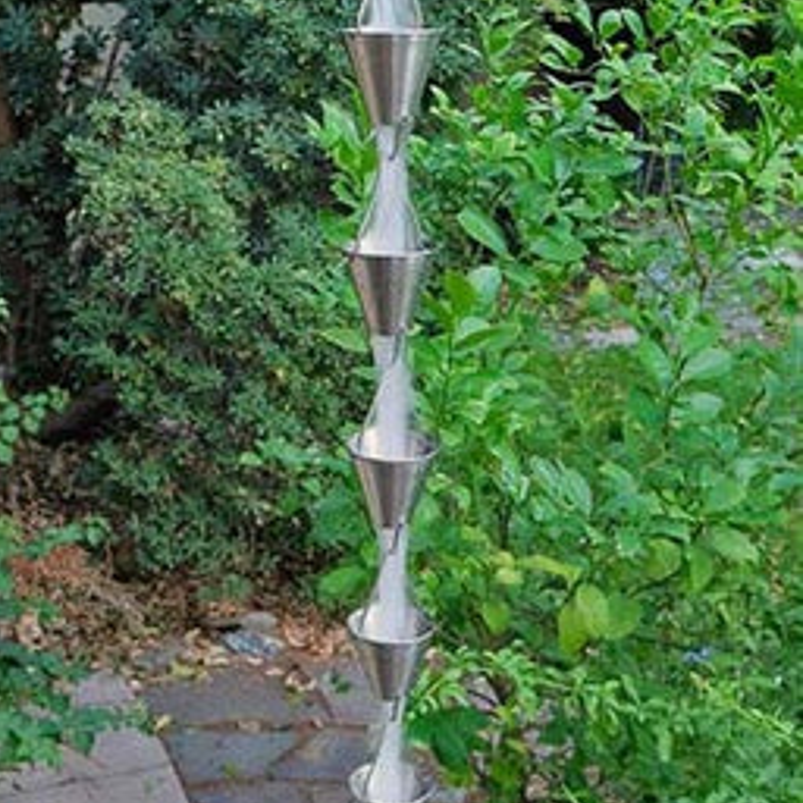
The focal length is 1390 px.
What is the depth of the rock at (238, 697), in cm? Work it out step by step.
Opposite edges: (147, 699), (305, 701)
Physical size ≈ 36.7 cm
Size in pixels = √((305 - 147)² + (701 - 699)²) = 158 px
Depth = focal length · physical size / size in pixels = 1390 · 36.7 / 158 = 322.9 cm
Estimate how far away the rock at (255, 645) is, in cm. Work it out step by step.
Opposite edges: (223, 638), (279, 653)
Physical size ≈ 14.6 cm
Size in pixels = √((279 - 223)² + (653 - 638)²) = 58 px
Depth = focal length · physical size / size in pixels = 1390 · 14.6 / 58 = 349.9 cm
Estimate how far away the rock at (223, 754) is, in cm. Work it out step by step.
Opposite edges: (166, 743), (296, 743)
Physical size ≈ 27.9 cm
Size in pixels = 296 - 166 = 130 px
Depth = focal length · physical size / size in pixels = 1390 · 27.9 / 130 = 298.3 cm
